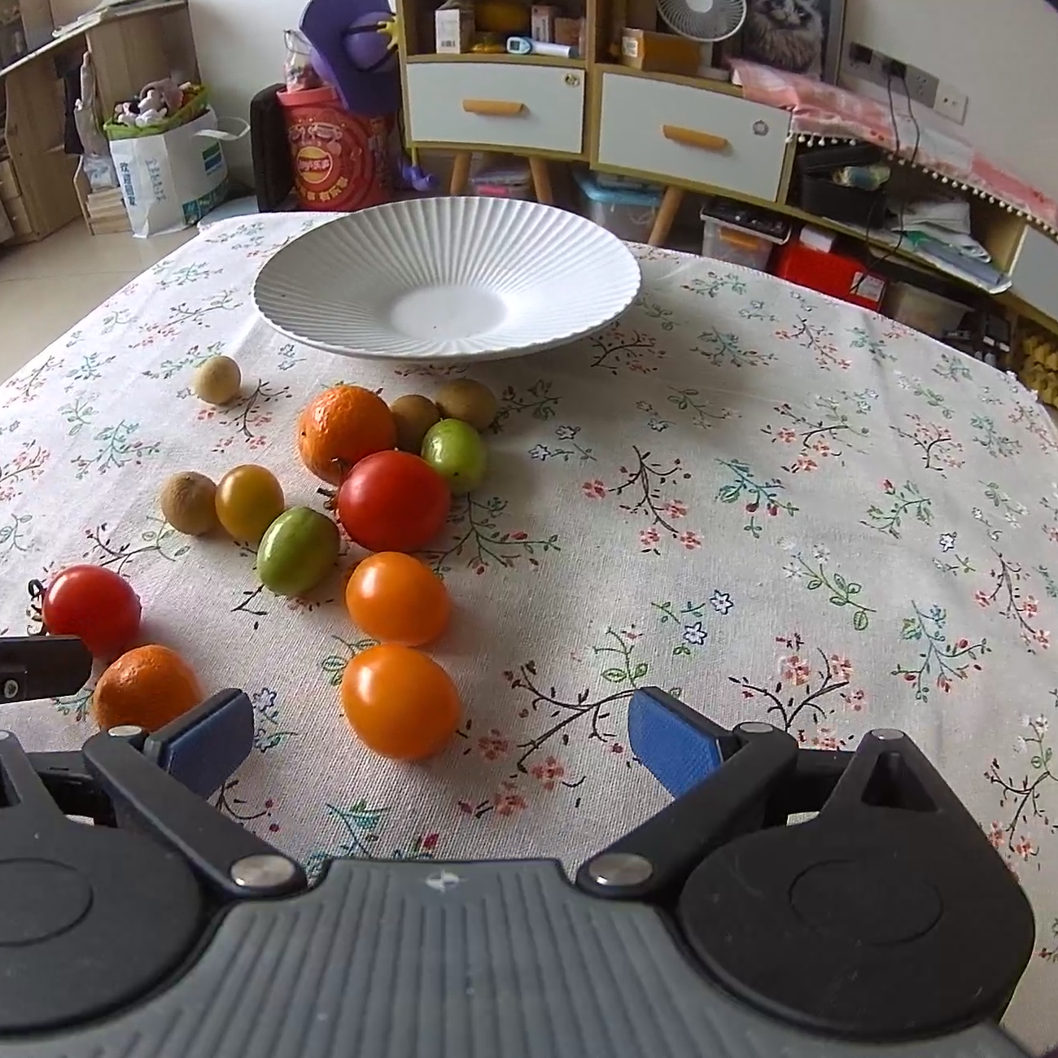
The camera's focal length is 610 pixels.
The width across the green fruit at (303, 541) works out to 2.7 centimeters.
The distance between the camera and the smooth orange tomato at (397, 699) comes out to 16.6 centimeters.
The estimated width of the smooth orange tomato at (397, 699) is 3.1 centimeters.
